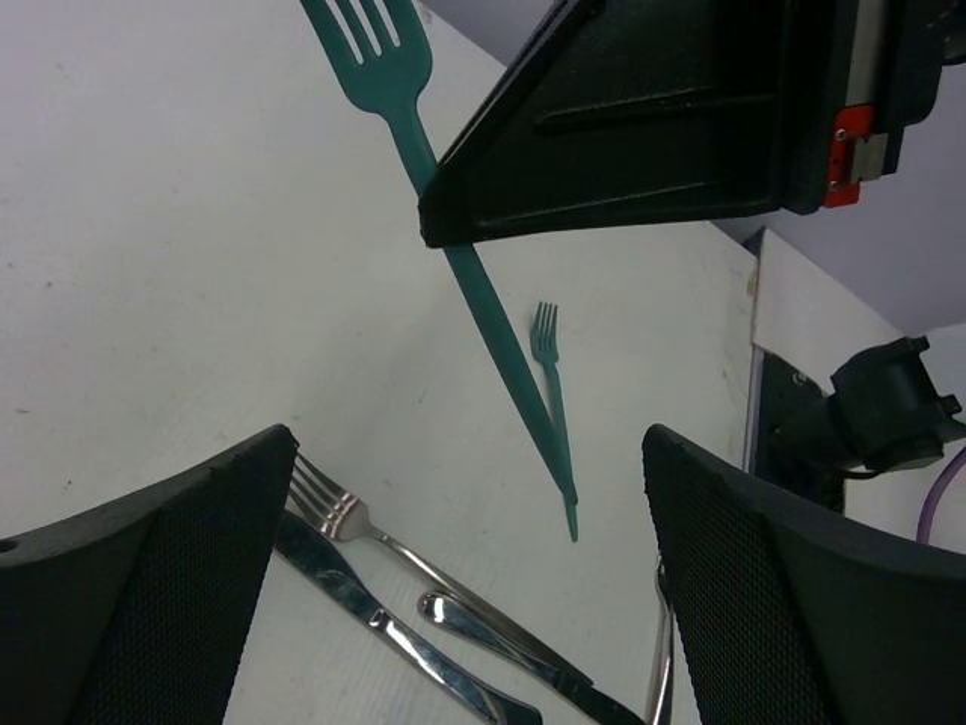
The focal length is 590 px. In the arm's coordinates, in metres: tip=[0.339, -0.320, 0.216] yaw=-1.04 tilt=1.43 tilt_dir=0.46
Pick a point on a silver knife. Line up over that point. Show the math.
Silver knife: at (310, 552)
Where the gripper would land: (299, 607)
Offset right in the image ≈ 0.001 m
Offset up in the image ≈ 0.027 m
Image right, in the arm's axes = (cos(yaw), sin(yaw)) = (cos(-1.04), sin(-1.04)) = (0.506, -0.862)
Image up, in the arm's axes = (-sin(yaw), cos(yaw)) = (0.862, 0.506)
Move = offset right · image right + offset up · image up = 0.001 · (0.506, -0.862) + 0.027 · (0.862, 0.506) = (0.024, 0.013) m
Goal = tip + move = (0.339, -0.320) + (0.024, 0.013) = (0.363, -0.307) m
Length of the move = √(0.024² + 0.013²) = 0.027 m
Lined up before moving (within 0.02 m)? 0.027 ≥ 0.02, so no
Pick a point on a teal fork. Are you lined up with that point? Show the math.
Teal fork: at (384, 83)
Where the gripper would land: (299, 607)
Offset right in the image ≈ -0.042 m, after correcting for the viewing angle (in raw pixels, the point is right of the landing spot)
Offset up in the image ≈ 0.063 m
Image right, in the arm's axes = (cos(yaw), sin(yaw)) = (cos(-1.04), sin(-1.04)) = (0.506, -0.862)
Image up, in the arm's axes = (-sin(yaw), cos(yaw)) = (0.862, 0.506)
Move = offset right · image right + offset up · image up = -0.042 · (0.506, -0.862) + 0.063 · (0.862, 0.506) = (0.033, 0.068) m
Goal = tip + move = (0.339, -0.320) + (0.033, 0.068) = (0.372, -0.252) m
Length of the move = √(0.033² + 0.068²) = 0.076 m
Lined up (within 0.02 m)? 0.076 ≥ 0.02, so no
